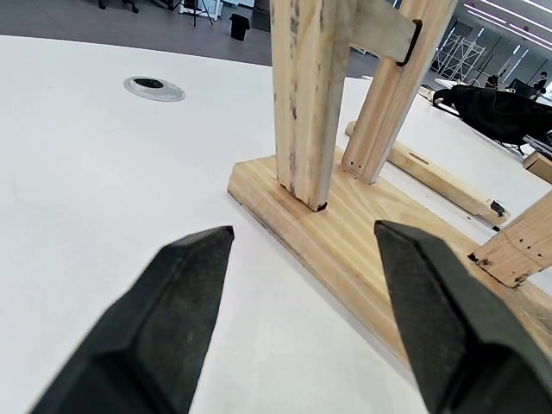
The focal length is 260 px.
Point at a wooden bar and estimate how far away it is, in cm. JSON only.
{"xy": [395, 84], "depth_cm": 20.9}
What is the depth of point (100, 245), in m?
0.149
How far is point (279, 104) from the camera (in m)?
0.163
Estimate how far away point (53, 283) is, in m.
0.127
